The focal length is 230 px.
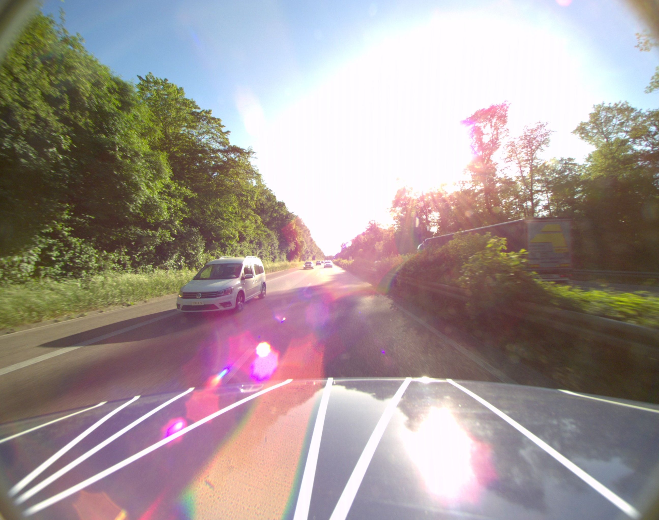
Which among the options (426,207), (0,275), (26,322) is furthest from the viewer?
(426,207)

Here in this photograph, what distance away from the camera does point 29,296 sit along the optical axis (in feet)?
22.6

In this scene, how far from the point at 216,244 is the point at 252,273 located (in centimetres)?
1777

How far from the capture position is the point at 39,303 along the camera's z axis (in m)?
6.71

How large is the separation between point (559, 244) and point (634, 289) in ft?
21.1

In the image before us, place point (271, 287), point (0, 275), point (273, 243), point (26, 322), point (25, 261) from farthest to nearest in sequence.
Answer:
point (273, 243), point (271, 287), point (25, 261), point (0, 275), point (26, 322)

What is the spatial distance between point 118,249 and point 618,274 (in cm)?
3299

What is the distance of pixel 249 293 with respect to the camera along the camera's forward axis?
8223 millimetres

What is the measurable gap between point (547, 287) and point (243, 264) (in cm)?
820

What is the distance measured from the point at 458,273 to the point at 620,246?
725 inches

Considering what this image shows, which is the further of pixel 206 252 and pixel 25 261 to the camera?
pixel 206 252

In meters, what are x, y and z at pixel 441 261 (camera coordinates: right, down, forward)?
(3.98, -0.05, 8.31)

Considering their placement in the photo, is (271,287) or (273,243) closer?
(271,287)

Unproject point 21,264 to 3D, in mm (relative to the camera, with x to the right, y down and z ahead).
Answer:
(-11369, 55, 8502)

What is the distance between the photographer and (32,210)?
8.20 m

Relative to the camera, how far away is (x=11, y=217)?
7561 millimetres

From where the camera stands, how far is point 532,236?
12514 mm

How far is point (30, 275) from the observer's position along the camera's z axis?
9.05 m

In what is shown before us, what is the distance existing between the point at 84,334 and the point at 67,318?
227 centimetres

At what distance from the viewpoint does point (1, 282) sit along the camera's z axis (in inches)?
314

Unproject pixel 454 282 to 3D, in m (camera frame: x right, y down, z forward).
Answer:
(3.74, 0.60, 6.99)

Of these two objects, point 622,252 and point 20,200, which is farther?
point 622,252

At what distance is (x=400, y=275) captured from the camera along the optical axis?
33.0 ft
